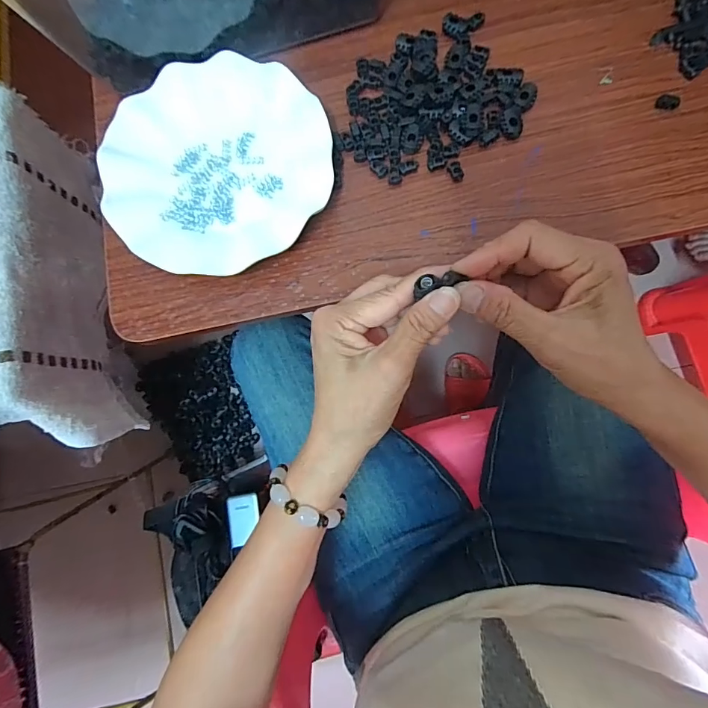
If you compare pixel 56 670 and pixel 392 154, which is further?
pixel 56 670

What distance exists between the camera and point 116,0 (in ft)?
1.194

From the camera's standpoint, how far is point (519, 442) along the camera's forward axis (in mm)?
435

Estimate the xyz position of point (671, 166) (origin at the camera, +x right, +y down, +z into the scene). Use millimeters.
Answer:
(247, -146, 316)

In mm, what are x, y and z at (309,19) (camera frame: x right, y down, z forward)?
(-36, -276, 334)

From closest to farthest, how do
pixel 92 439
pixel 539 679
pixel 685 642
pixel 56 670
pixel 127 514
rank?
pixel 539 679 → pixel 685 642 → pixel 92 439 → pixel 56 670 → pixel 127 514

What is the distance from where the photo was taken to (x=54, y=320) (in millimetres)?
437

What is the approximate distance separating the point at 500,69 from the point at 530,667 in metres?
0.412

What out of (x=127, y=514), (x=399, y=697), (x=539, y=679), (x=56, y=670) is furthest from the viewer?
(x=127, y=514)

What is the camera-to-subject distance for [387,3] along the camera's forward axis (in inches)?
13.90

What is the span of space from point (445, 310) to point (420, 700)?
8.69 inches

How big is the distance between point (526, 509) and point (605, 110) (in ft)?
1.173

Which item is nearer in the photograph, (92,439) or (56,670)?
(92,439)

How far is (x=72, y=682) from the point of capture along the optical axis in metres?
0.698

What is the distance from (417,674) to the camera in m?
0.266

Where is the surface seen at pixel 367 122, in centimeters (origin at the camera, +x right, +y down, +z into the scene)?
(1.1, -19.1, 33.6)

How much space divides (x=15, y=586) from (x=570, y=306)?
644 millimetres

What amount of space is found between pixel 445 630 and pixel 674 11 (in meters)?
0.505

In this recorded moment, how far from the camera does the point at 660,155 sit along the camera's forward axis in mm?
317

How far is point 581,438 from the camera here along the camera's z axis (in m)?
0.413

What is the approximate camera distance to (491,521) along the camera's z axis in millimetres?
410

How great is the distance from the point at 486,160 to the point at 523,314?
168 mm

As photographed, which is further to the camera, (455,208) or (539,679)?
(455,208)
